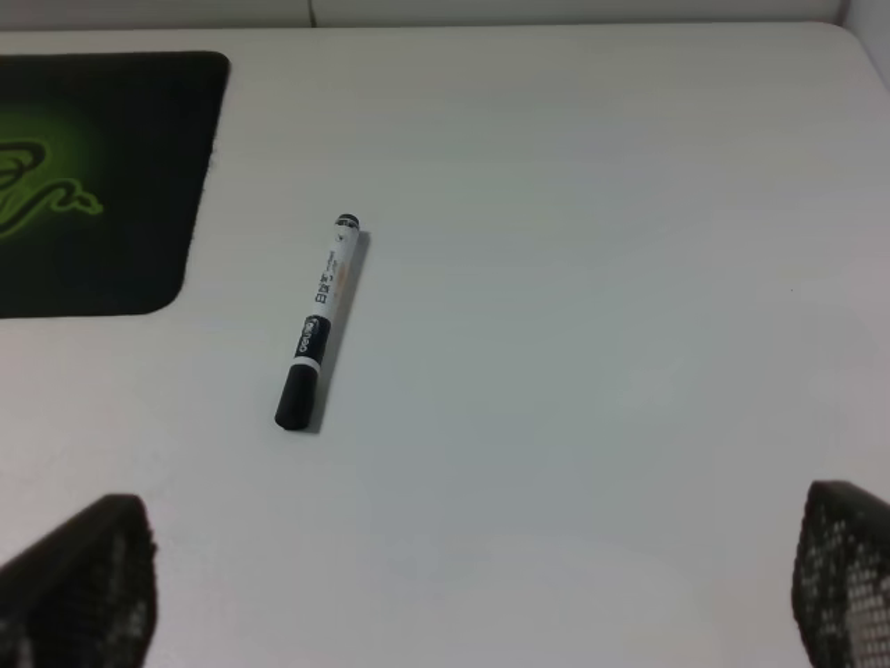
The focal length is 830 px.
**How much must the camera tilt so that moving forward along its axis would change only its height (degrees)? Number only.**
38

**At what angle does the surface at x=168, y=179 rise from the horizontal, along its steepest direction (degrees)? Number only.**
2

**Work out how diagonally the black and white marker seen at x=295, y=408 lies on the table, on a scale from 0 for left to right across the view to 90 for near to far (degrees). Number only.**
81

